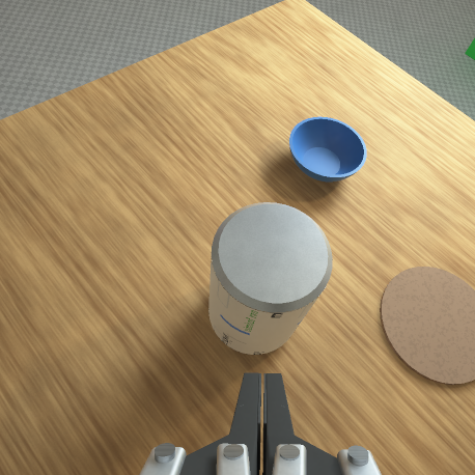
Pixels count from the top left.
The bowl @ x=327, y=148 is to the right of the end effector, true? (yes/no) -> yes
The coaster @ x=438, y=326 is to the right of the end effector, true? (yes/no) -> yes
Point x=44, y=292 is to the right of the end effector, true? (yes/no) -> no
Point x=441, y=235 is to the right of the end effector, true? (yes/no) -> yes
